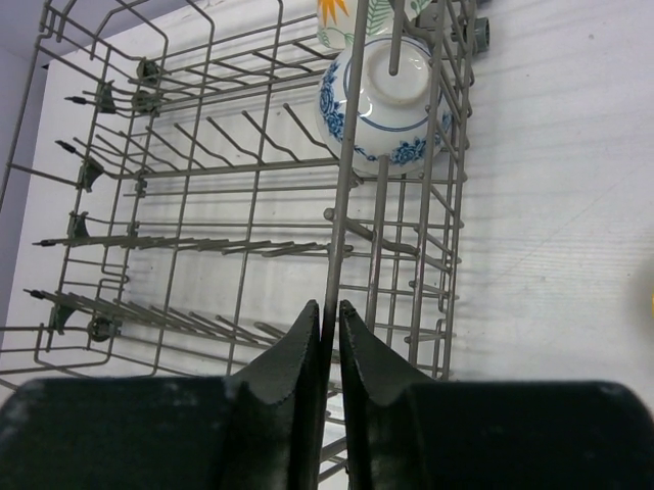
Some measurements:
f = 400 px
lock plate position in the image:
Not in this picture
pixel (157, 150) distance from viewpoint (cm):
55.2
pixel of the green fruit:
Not in this picture
pixel (534, 188) camera depth (cm):
33.5
